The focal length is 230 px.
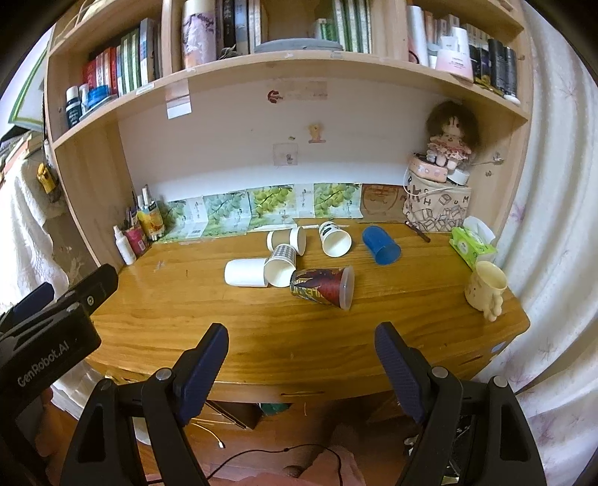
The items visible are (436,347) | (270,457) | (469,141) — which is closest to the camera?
(436,347)

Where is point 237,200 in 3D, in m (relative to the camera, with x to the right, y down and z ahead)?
(-0.209, -0.204, 0.703)

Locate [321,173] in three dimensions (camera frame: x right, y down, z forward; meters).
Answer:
(0.056, -0.276, 0.663)

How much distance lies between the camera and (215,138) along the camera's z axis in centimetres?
56.8

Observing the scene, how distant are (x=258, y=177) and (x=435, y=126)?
579 millimetres

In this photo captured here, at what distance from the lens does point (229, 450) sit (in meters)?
0.729

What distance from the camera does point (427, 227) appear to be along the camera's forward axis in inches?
24.88

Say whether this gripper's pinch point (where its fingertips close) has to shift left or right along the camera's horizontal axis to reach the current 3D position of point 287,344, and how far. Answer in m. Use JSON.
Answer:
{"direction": "left", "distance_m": 0.027}

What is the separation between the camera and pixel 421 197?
59.3 cm

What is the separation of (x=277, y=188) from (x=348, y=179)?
0.740 ft

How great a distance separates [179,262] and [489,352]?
2.685 feet

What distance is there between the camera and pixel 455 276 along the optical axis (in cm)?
49.6

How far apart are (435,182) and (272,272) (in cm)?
50.6

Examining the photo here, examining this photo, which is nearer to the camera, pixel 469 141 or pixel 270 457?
pixel 469 141

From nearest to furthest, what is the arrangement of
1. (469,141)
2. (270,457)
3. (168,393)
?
(168,393), (469,141), (270,457)

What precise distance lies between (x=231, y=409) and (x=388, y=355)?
71.0 cm

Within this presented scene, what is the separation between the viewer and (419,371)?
7.4 centimetres

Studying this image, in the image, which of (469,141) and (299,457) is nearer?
(469,141)

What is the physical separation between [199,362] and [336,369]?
1.028 feet

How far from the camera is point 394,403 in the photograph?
56.1 centimetres

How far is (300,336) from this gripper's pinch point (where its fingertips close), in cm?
28.8

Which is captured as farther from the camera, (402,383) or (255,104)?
(255,104)

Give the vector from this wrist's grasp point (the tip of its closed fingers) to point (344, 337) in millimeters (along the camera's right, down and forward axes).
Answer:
(73, 95, 266)

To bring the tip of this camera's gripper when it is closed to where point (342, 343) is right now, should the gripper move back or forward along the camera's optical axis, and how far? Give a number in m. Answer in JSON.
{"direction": "forward", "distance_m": 0.255}

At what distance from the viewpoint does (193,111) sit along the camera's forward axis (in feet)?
1.648

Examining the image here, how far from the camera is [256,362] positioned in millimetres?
361

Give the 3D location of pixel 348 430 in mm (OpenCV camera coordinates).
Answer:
(201, 728, 803)
